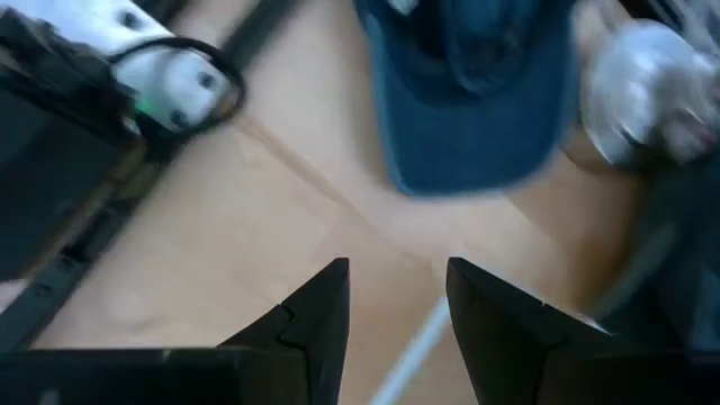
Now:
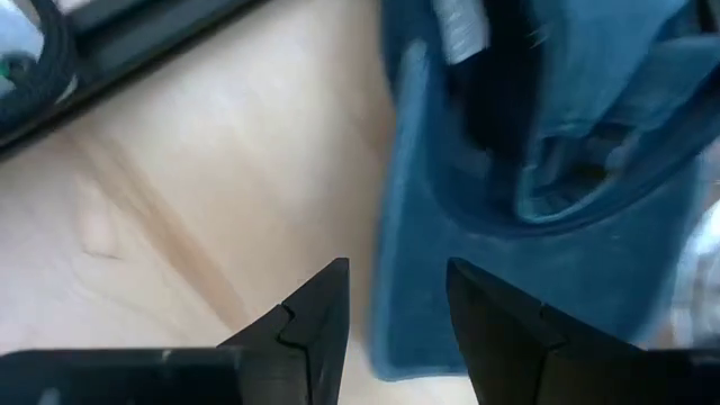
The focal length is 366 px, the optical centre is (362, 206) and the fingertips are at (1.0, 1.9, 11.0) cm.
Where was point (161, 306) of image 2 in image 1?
[281, 185]
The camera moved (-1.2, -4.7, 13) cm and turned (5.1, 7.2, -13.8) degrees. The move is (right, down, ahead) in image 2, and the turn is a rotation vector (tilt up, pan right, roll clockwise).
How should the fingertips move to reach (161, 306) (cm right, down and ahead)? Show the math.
Match in image 1: (281, 185)
Lens distortion: small
With the camera's turn undone = (281, 185) rotated by (-5.1, -7.2, 13.8) degrees = (236, 192)
Disparity in y = 192 - 306 = -114 px
Pixels from centre = 192 - 206 = -14 px
Depth = (focal length × move down - pixels from centre × move ahead) / disparity = (366 × (-4.7) - (-14) × 13) / (-114) = (-1720.2 - (-182)) / (-114) = -1538.2 / (-114) = 13.5 cm
Right of the camera = (x - centre x) × depth / focal length = (161 - 362) × 13.5 / 366 = -7.4 cm
Down from the camera = (y - centre y) × depth / focal length = (306 - 206) × 13.5 / 366 = 3.7 cm
Offset = (right, down, depth) - fingertips = (-7.4, 3.7, 13.5) - (1.0, 1.9, 11.0) = (-8.4, 1.8, 2.5) cm
If I closed now, would that point be between the fingertips? no
